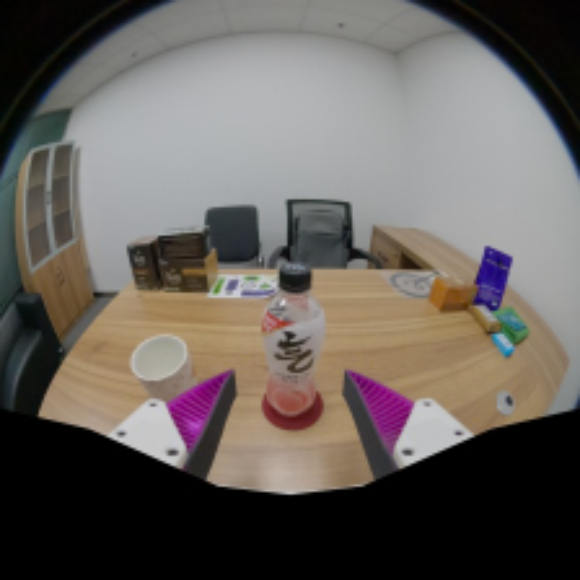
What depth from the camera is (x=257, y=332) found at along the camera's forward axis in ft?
1.491

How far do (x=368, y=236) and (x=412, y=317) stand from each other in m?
1.492

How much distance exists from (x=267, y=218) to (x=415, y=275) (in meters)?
1.292

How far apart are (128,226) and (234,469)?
214.6 cm

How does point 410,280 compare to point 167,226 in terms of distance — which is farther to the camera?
point 167,226

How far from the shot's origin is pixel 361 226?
5.900ft

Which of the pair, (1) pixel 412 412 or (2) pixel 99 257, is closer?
(1) pixel 412 412

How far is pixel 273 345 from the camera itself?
0.215 meters

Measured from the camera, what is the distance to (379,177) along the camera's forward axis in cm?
160.7

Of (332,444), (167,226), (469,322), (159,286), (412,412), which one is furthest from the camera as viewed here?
(167,226)

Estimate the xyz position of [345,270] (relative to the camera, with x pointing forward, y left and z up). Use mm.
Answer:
(740, -184, 62)

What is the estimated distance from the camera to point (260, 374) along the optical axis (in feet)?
1.172

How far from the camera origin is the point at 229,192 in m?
1.608

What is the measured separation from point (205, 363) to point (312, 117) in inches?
70.28

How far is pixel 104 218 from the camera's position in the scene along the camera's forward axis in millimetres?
1527

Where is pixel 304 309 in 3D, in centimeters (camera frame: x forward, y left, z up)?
(20.8, -1.3, -1.8)

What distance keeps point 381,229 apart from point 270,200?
86.4cm

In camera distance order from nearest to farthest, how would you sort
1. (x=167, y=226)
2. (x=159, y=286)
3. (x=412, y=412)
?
1. (x=412, y=412)
2. (x=159, y=286)
3. (x=167, y=226)

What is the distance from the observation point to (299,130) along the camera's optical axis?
4.635 feet

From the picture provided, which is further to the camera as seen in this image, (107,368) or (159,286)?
(159,286)

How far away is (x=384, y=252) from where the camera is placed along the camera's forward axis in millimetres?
1295

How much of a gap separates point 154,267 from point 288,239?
0.912 metres

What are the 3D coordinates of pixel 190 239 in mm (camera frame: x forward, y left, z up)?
(522, 251, 125)
